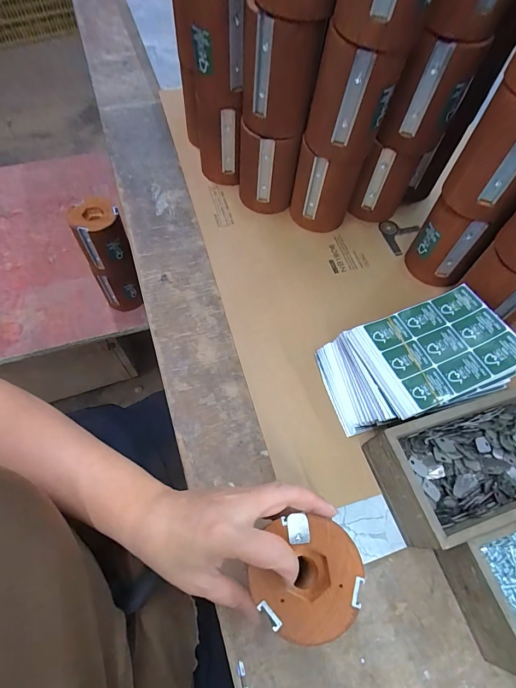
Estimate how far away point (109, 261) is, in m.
0.592
